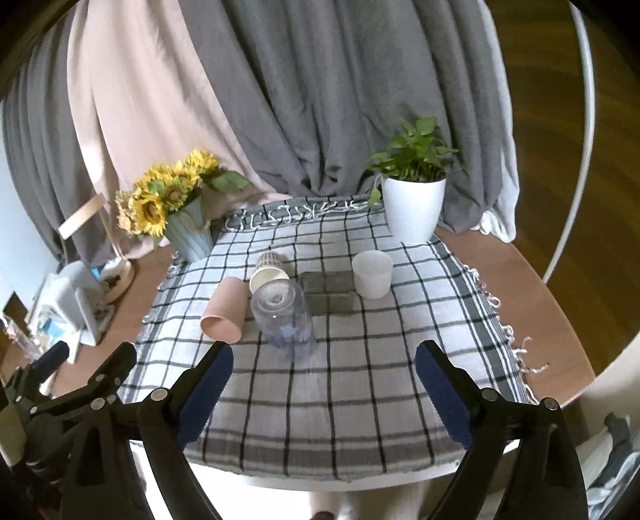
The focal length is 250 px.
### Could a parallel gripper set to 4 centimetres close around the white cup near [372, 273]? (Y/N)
N.

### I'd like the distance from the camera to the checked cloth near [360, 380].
32.2 centimetres.

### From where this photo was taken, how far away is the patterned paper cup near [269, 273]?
43.1 centimetres.

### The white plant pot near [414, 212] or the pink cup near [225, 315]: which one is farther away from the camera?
The white plant pot.

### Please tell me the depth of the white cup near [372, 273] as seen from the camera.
38.9 centimetres.

